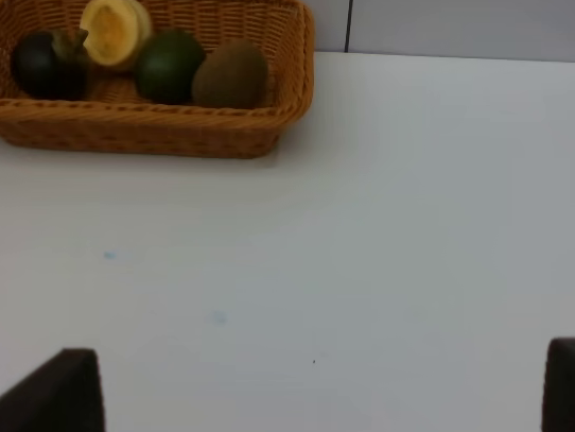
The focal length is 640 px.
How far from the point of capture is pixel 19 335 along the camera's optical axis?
0.433 metres

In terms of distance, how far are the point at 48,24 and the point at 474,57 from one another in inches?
16.59

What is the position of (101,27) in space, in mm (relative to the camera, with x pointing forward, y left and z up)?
(582, 167, 169)

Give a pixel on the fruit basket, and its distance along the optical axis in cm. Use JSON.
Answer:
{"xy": [281, 72], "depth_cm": 60.0}

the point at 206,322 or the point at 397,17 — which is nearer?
the point at 206,322

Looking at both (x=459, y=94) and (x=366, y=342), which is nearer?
(x=366, y=342)

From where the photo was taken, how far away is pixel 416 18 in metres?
0.627

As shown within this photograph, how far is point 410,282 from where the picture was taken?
0.463 meters

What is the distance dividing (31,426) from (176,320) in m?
0.345

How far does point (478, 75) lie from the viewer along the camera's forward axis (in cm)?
63.5

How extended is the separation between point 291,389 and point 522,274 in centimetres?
19.4

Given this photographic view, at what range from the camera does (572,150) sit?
1.843ft

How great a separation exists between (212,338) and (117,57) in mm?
289

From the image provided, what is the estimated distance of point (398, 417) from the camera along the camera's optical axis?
39.5 cm

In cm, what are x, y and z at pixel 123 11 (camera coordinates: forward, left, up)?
(57.4, 14.5, 18.1)

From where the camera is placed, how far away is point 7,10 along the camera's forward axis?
583mm

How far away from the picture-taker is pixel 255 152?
538 millimetres

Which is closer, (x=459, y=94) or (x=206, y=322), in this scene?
(x=206, y=322)
